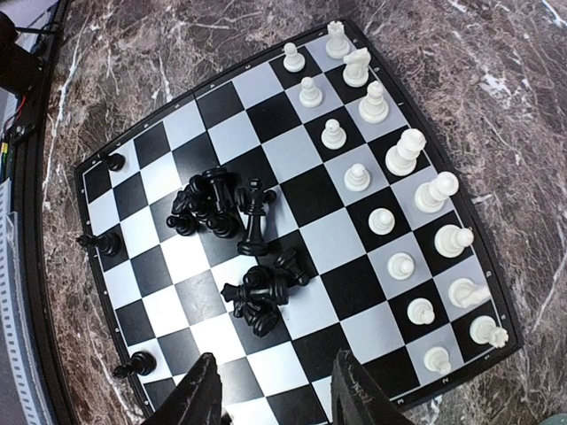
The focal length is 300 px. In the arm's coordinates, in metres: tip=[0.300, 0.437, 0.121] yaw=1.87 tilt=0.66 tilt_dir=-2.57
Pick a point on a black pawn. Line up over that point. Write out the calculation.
Black pawn: at (140, 363)
Where the gripper would land: (305, 323)
Offset right in the image ≈ -0.120 m
Offset up in the image ≈ -0.039 m
Image right, in the arm's axes = (cos(yaw), sin(yaw)) = (cos(1.87), sin(1.87)) = (-0.295, 0.956)
Image up, in the arm's axes = (-sin(yaw), cos(yaw)) = (-0.956, -0.295)
Move = offset right * image right + offset up * image up = -0.120 * (-0.295, 0.956) + (-0.039) * (-0.956, -0.295) = (0.073, -0.103) m
Target = tip + move = (0.300, 0.437) + (0.073, -0.103) = (0.373, 0.334) m
Distance to move = sqrt(0.073^2 + (-0.103)^2) = 0.126 m
Lined up to begin with (within 0.02 m)? 0.126 >= 0.02, so no
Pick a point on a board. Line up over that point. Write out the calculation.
Board: at (244, 123)
Where the gripper would land: (305, 323)
Offset right in the image ≈ -0.040 m
Offset up in the image ≈ 0.135 m
Image right, in the arm's axes = (cos(yaw), sin(yaw)) = (cos(1.87), sin(1.87)) = (-0.295, 0.956)
Image up, in the arm's axes = (-sin(yaw), cos(yaw)) = (-0.956, -0.295)
Move = offset right * image right + offset up * image up = -0.040 * (-0.295, 0.956) + 0.135 * (-0.956, -0.295) = (-0.117, -0.078) m
Target = tip + move = (0.300, 0.437) + (-0.117, -0.078) = (0.183, 0.359) m
Distance to move = sqrt((-0.117)^2 + (-0.078)^2) = 0.141 m
Lined up to begin with (within 0.02 m)? 0.141 >= 0.02, so no
